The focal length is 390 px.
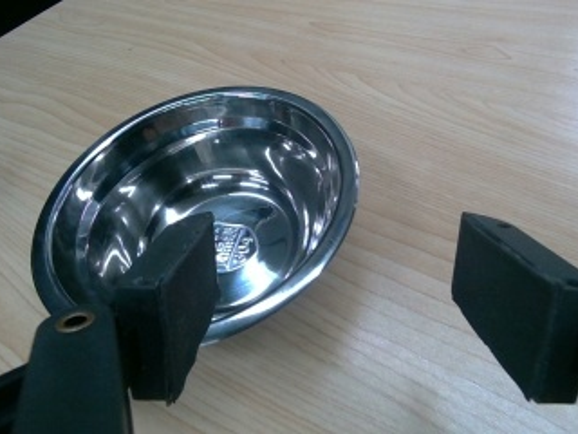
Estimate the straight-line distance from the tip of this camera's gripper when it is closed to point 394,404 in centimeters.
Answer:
7.4

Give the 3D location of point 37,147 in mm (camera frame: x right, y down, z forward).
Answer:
(-182, -50, 288)

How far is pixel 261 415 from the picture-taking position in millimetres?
150

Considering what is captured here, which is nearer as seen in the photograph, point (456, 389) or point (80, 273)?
point (456, 389)

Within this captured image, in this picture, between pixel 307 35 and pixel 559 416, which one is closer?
pixel 559 416

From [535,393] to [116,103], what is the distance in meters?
0.316

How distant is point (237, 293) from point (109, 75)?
0.253 m

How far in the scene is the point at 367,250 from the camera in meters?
0.184

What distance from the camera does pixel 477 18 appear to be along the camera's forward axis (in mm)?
285

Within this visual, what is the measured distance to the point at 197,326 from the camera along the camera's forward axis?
0.280ft

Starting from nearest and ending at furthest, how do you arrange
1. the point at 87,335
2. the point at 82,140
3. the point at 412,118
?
1. the point at 87,335
2. the point at 412,118
3. the point at 82,140

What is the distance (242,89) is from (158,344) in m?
0.156

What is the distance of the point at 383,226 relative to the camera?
7.48 inches

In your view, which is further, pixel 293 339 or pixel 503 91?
pixel 503 91

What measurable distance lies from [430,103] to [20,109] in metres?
0.320

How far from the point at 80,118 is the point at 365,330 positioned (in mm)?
264

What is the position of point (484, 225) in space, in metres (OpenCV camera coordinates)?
(0.046, 0.002, 0.090)

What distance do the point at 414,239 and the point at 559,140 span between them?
0.100 metres

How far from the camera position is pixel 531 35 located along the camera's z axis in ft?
0.857

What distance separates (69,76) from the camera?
0.345 m

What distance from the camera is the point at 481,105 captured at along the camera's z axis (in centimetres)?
22.8

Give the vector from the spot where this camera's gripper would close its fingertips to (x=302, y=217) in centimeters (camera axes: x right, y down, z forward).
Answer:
(-0.6, -0.6, 7.5)

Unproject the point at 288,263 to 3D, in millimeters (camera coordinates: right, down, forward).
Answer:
(0, 21, 180)

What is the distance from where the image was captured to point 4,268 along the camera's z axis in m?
0.222

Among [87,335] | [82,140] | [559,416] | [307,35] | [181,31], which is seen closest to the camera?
[87,335]

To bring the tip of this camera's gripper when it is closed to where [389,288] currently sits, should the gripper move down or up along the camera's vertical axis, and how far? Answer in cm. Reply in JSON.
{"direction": "down", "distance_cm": 2.5}

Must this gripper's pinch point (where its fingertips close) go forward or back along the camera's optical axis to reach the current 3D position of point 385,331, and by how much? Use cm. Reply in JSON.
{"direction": "forward", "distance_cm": 4.7}
